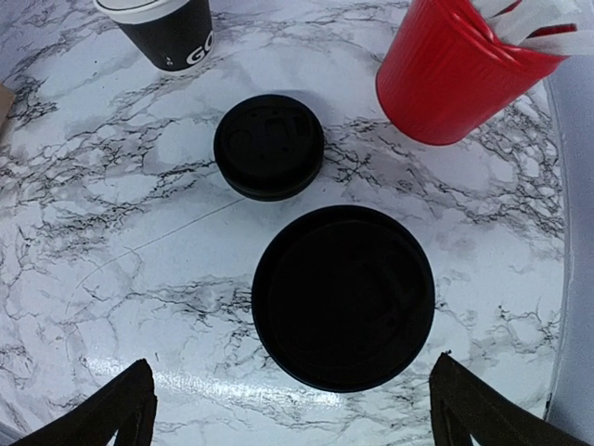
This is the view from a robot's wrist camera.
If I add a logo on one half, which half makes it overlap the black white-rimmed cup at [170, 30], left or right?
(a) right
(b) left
b
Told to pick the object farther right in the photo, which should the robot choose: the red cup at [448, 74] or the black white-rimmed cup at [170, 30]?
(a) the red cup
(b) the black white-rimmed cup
a
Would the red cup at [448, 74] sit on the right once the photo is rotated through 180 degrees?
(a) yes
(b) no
b
